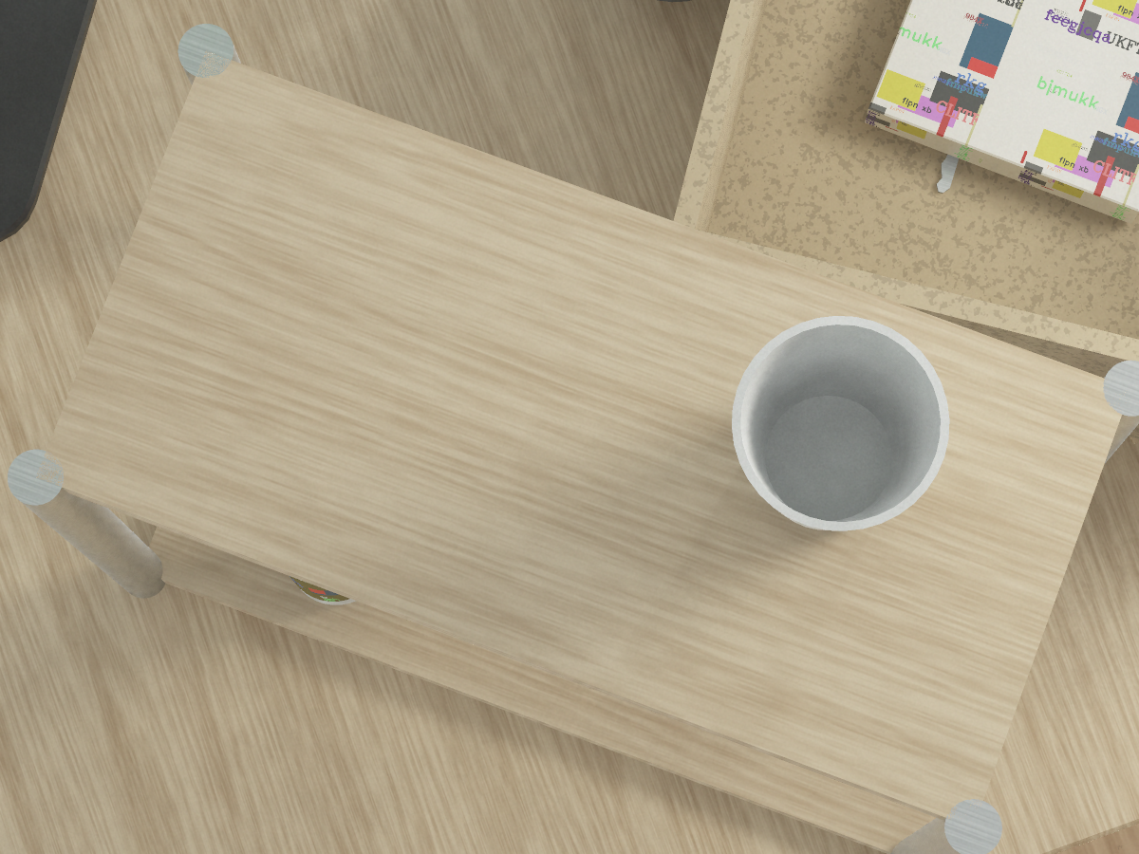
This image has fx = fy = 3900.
Query: Quick one: the cup at (840, 423) nearer the lens than pixel (147, 33)? True or false?
Result: True
Query: Quick one: pixel (164, 334) nearer the lens than pixel (837, 829)? True or false?
Result: True
Query: Less than 0.8 m between the lens and pixel (808, 227)? True or false?
Result: False
Query: How far apart are the cup at (840, 423) and pixel (953, 70) in real space, point to point (m)?
Result: 0.35 m
Query: What depth does the camera see pixel (987, 207) at (m)?
Result: 1.72 m
